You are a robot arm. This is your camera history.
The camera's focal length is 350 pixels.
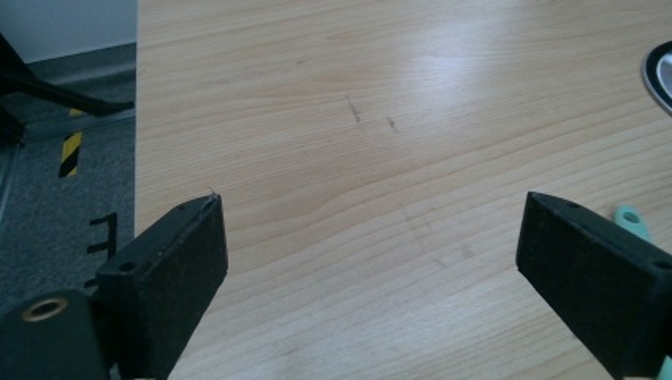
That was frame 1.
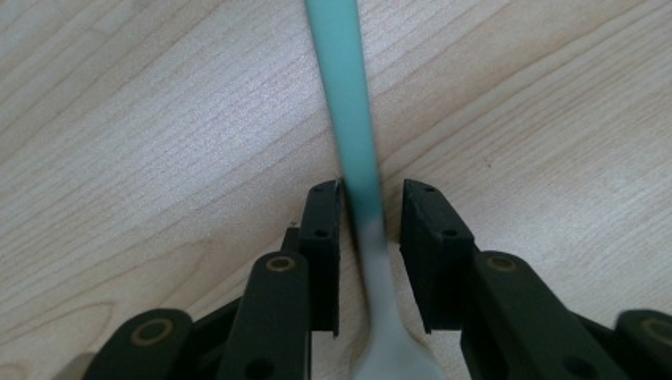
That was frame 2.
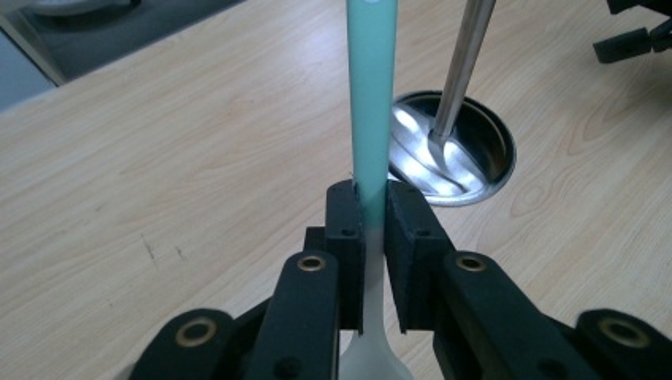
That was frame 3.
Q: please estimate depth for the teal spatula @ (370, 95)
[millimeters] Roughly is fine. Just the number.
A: 83
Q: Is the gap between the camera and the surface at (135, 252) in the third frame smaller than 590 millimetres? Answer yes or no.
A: yes
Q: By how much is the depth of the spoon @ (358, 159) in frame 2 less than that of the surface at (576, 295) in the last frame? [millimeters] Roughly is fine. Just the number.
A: 157
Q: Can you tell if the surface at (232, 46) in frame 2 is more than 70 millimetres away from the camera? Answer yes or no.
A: yes
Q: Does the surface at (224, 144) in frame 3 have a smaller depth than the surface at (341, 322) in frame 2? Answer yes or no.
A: no
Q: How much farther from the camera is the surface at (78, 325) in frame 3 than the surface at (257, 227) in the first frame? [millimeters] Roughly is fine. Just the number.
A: 75
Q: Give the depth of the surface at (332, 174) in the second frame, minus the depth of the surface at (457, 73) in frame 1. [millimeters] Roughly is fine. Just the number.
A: -157
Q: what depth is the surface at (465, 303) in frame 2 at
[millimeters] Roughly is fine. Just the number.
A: 73
